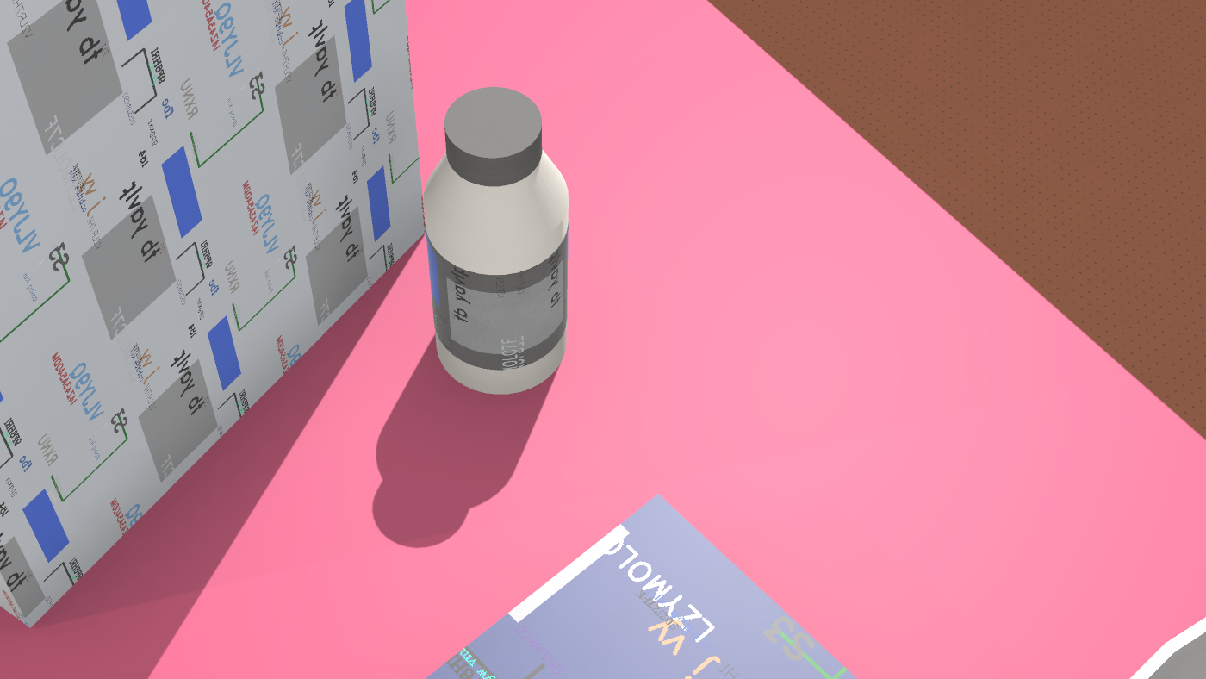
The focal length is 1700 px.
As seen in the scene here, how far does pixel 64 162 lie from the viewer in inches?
17.47

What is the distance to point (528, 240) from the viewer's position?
1.762 ft

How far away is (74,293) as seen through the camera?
475 millimetres

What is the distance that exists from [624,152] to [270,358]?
0.553 feet

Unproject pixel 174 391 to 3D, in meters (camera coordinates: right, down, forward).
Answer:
(-0.138, 0.017, 0.545)

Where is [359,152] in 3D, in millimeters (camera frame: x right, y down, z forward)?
(-82, -63, 571)

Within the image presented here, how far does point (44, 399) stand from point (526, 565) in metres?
0.164

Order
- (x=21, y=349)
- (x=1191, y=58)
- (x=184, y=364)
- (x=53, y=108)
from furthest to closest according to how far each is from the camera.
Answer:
(x=1191, y=58) > (x=184, y=364) > (x=21, y=349) > (x=53, y=108)

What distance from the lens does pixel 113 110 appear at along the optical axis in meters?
0.450

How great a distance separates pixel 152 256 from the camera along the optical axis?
1.634 ft

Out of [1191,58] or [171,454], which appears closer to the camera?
[171,454]

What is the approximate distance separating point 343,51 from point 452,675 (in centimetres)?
19.5

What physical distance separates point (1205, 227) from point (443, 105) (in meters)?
1.210

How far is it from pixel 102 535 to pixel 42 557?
2.6 cm

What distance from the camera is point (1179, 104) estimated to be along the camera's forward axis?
1793 millimetres

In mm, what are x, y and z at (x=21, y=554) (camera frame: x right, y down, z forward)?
(-177, 65, 516)

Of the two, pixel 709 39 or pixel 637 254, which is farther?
pixel 709 39

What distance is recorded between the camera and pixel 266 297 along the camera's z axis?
565 mm

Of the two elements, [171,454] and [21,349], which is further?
[171,454]

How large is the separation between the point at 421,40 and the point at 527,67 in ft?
0.153

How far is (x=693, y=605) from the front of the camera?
0.519 metres

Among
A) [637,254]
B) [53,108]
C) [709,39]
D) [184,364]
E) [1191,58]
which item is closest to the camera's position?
[53,108]

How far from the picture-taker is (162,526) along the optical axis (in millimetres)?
565
